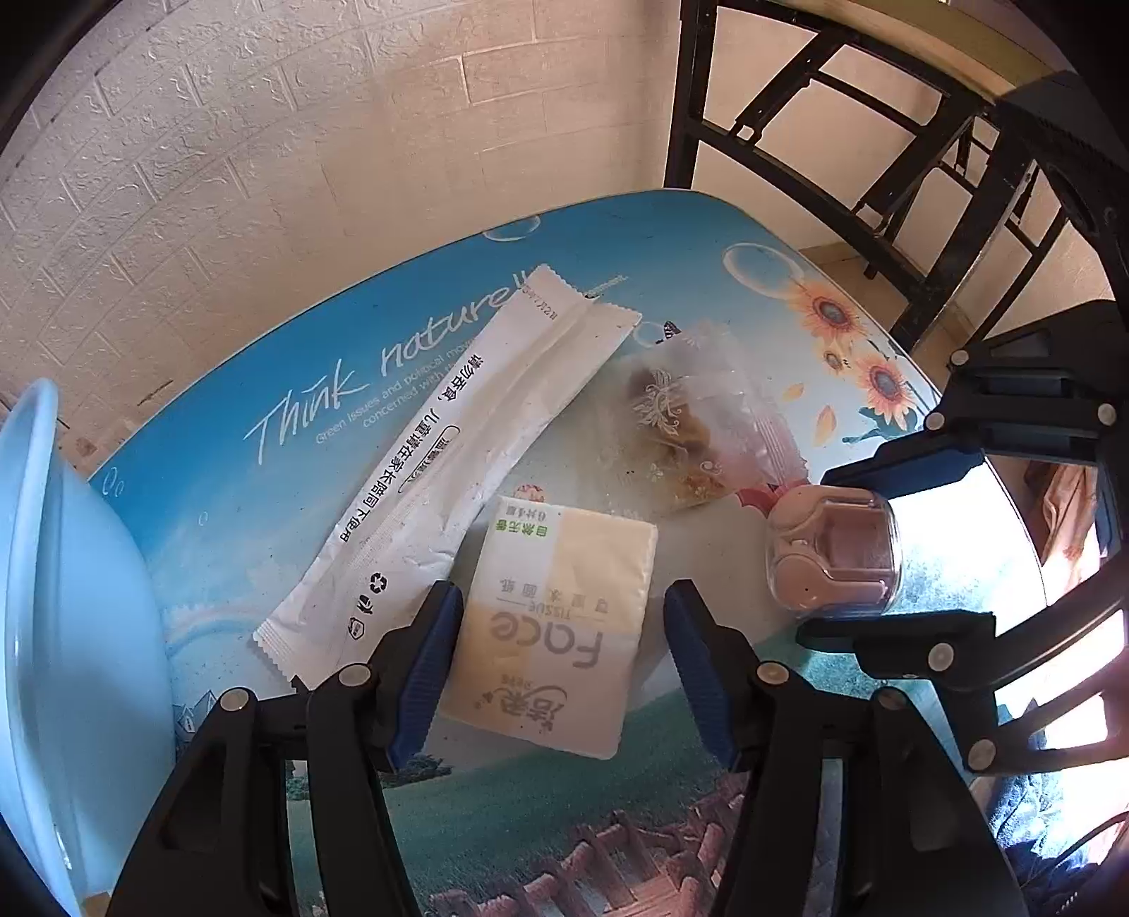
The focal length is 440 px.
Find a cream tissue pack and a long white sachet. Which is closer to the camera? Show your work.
Cream tissue pack: pixel (558, 614), depth ≈ 10.3 cm
Long white sachet: pixel (459, 466), depth ≈ 13.1 cm
Comparison: 10.3 < 13.1
Answer: cream tissue pack
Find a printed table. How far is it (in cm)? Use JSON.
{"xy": [283, 494], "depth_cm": 14.7}
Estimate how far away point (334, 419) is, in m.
0.162
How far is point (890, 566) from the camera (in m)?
0.098
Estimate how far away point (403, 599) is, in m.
0.113
